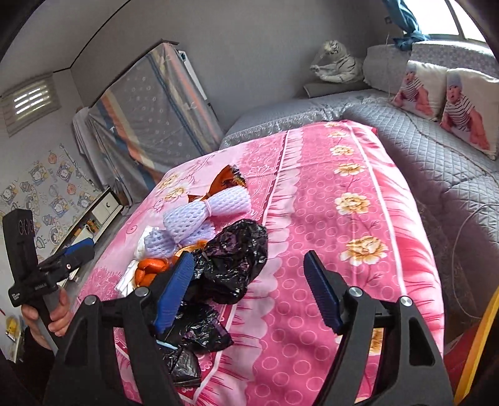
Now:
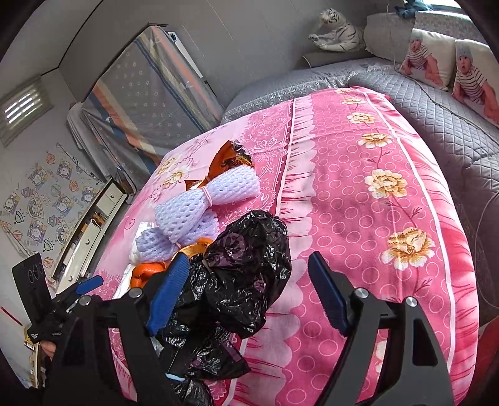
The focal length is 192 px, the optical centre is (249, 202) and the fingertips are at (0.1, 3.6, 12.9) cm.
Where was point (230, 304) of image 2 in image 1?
[223, 277]
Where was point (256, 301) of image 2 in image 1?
[240, 277]
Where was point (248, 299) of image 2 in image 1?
[235, 275]
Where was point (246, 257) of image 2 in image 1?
[236, 249]
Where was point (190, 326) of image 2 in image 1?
[188, 302]
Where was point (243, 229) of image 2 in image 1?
[235, 230]
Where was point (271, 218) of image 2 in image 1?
[257, 224]
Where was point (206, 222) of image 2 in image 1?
[205, 229]
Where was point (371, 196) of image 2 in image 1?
[338, 213]
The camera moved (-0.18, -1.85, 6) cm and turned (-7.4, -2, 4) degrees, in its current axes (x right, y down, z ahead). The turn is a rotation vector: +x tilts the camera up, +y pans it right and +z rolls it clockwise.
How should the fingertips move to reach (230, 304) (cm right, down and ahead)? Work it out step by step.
Same point in image 1: (223, 277)
Lens distortion: too large to triangulate
Depth ≈ 11.5 cm
Right of the camera ≈ -1.2 cm
Down from the camera ≈ 6.8 cm
From the fingertips = (right, down, depth) - fingertips = (-1.2, 6.8, 11.5) - (0.1, 3.6, 12.9) = (-1.3, 3.2, -1.4) cm
Would the fingertips close on that exact spot? no
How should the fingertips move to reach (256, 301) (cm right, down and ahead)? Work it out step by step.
Same point in image 1: (240, 277)
Lens distortion: too large to triangulate
Depth ≈ 11.3 cm
Right of the camera ≈ 0.4 cm
Down from the camera ≈ 6.4 cm
From the fingertips = (right, down, depth) - fingertips = (0.4, 6.4, 11.3) - (0.1, 3.6, 12.9) = (0.3, 2.8, -1.6) cm
Would the fingertips close on that exact spot? no
